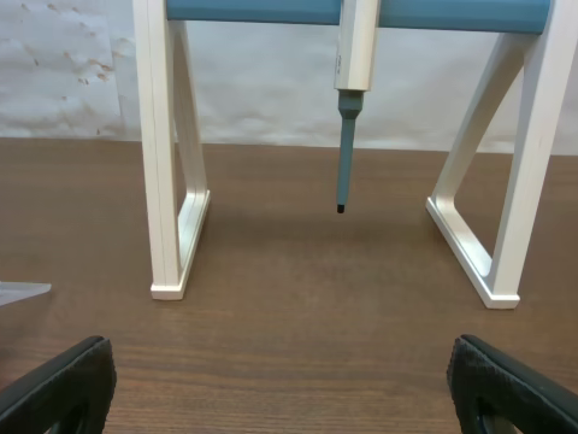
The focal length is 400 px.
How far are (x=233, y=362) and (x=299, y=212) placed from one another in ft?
0.697

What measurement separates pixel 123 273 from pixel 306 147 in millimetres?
356

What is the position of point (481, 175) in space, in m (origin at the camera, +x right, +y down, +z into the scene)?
(0.269, -0.058, 0.558)

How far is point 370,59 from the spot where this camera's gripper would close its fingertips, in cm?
22.0

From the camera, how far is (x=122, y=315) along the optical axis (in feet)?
1.023

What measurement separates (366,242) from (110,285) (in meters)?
0.249

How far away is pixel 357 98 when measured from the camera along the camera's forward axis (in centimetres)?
27.0

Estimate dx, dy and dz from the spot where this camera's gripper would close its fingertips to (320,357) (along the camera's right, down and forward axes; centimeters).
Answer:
(2.5, 7.1, 18.8)

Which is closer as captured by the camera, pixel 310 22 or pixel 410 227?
pixel 310 22

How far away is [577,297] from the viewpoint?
0.354 m

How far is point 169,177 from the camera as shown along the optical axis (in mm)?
296

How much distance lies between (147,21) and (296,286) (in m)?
0.234

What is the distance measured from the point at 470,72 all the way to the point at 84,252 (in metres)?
0.559

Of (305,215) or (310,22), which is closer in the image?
(310,22)

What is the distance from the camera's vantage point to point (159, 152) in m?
0.289

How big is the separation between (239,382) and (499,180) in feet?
1.510

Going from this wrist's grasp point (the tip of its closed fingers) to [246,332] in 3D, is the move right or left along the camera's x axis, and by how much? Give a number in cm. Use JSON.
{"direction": "left", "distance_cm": 3.1}

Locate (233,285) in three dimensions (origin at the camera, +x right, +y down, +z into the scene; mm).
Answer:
(-50, 60, 348)

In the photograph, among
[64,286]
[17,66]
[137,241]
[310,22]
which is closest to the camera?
[310,22]

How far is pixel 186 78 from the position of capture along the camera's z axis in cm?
34.3

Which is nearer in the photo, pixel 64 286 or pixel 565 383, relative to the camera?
pixel 565 383

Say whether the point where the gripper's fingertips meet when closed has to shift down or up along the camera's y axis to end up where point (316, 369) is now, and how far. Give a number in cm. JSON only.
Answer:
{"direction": "down", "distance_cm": 7.6}

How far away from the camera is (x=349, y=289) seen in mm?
350

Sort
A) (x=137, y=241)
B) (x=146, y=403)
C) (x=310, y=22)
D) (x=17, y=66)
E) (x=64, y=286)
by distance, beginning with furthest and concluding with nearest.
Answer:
(x=17, y=66) → (x=137, y=241) → (x=64, y=286) → (x=310, y=22) → (x=146, y=403)

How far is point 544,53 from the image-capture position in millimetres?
272

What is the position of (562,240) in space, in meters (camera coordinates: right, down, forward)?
(0.295, 0.025, 0.429)

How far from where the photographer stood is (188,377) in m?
0.268
